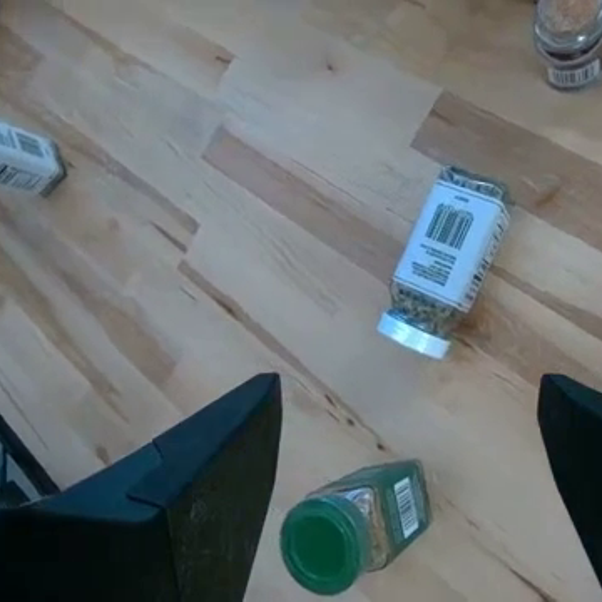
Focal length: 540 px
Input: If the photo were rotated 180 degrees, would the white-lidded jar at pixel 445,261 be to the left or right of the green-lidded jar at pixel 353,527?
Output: left
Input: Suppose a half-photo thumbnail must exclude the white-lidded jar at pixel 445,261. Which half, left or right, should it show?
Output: left
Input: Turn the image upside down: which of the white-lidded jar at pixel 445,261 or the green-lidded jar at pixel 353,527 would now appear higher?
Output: the green-lidded jar
